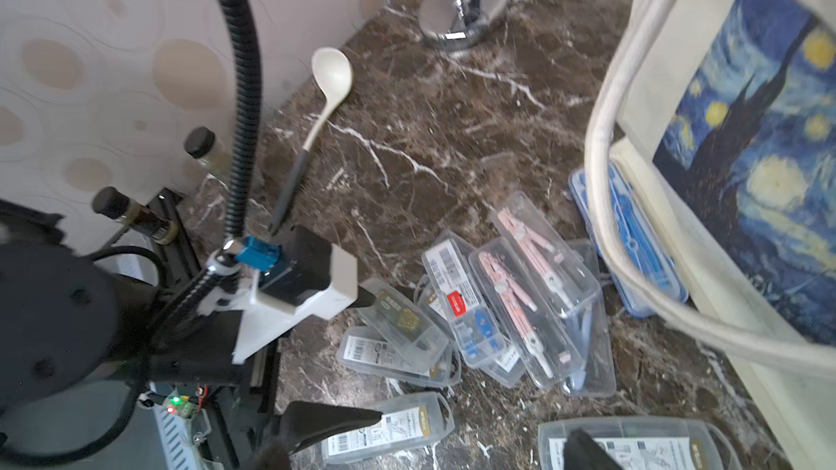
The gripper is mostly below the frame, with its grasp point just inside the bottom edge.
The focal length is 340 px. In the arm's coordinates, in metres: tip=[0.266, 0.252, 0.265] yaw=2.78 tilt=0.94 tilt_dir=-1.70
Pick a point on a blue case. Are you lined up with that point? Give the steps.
Blue case: at (643, 246)
Where the gripper would land if lowered vertically: (507, 437)
Error right in the picture: about 0.141 m
Error up in the picture: about 0.153 m
Picture right, in the arm's axes = (cos(yaw), sin(yaw)) = (cos(2.78), sin(2.78)) = (-0.935, 0.354)
Picture up, in the arm's axes = (-sin(yaw), cos(yaw)) = (-0.354, -0.935)
Move = error right * picture right + error up * picture up = 0.141 * (-0.935, 0.354) + 0.153 * (-0.354, -0.935) = (-0.186, -0.093) m
Target = tip + move = (0.266, 0.252) + (-0.186, -0.093) = (0.080, 0.159) m
Distance to move = sqrt((-0.186)^2 + (-0.093)^2) = 0.208 m
Lined up (within 0.02 m)? 0.208 >= 0.02, so no
